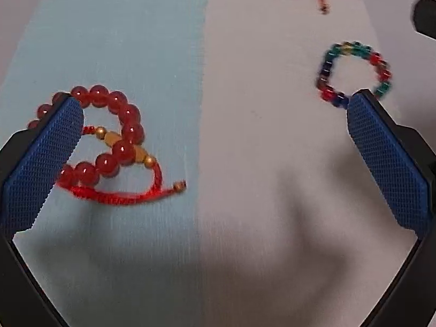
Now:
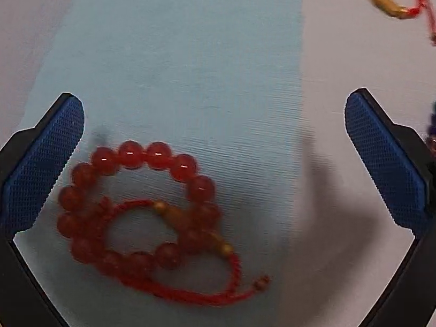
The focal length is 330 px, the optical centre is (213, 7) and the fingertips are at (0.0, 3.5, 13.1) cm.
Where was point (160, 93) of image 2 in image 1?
[101, 56]
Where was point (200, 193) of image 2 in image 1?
[128, 117]
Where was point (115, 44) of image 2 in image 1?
[70, 29]
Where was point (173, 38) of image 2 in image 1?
[112, 22]
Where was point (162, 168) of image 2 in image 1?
[101, 104]
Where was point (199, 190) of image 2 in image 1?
[127, 114]
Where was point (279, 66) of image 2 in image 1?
[188, 34]
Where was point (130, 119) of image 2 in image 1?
[80, 75]
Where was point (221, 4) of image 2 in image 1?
out of view
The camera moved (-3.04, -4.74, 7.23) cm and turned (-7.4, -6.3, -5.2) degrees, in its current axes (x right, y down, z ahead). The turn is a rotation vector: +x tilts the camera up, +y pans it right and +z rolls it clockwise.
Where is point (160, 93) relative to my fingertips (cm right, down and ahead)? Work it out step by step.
In image 1: (101, 56)
Lens distortion: small
Corrected for the turn = (101, 56) rotated by (7.4, 6.3, 5.2) degrees = (139, 4)
Disparity in y = 4 - 93 = -89 px
Pixels from centre = 4 - 7 = -3 px
Depth = (focal length * move down - pixels from centre * move ahead) / disparity = (330 * (-4.74) - (-3) * 7.23) / (-89) = (-1564.2 - (-21.69)) / (-89) = -1542.51 / (-89) = 17.3 cm
Right of the camera ≈ -2.9 cm
Down from the camera ≈ 4.7 cm
From the fingertips = (right, down, depth) - fingertips = (-2.9, 4.7, 17.3) - (0.0, 3.5, 13.1) = (-2.9, 1.2, 4.2) cm
Would the fingertips close on that exact spot? no
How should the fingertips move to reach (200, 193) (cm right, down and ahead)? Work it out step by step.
In image 1: (128, 117)
Lens distortion: too large to triangulate
Depth ≈ 13.5 cm
Right of the camera ≈ -0.6 cm
Down from the camera ≈ 8.6 cm
From the fingertips = (right, down, depth) - fingertips = (-0.6, 8.6, 13.5) - (0.0, 3.5, 13.1) = (-0.6, 5.1, 0.4) cm
Would the fingertips close on that exact spot? no
